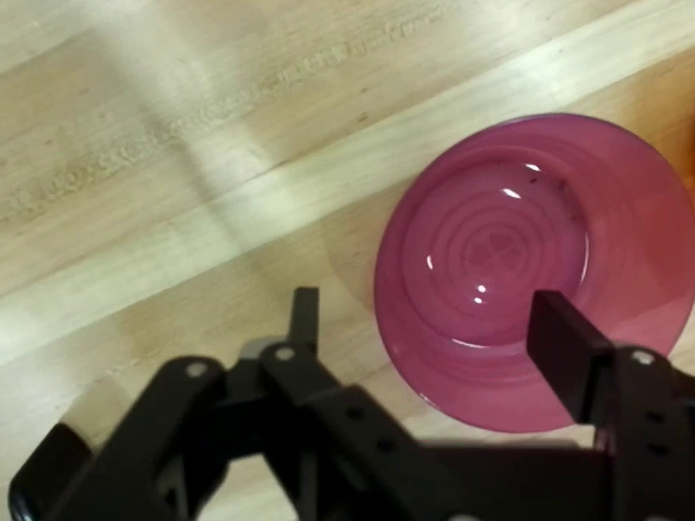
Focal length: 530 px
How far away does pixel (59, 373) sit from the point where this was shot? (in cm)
Roughly 23.7 centimetres
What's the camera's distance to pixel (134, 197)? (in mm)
Roughly 221 millimetres
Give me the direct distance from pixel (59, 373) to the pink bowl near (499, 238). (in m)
Roughly 0.204 metres
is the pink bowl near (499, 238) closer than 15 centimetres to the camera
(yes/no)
No
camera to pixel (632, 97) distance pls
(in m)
Roughly 0.229 metres
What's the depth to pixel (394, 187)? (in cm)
Roughly 22.9 centimetres
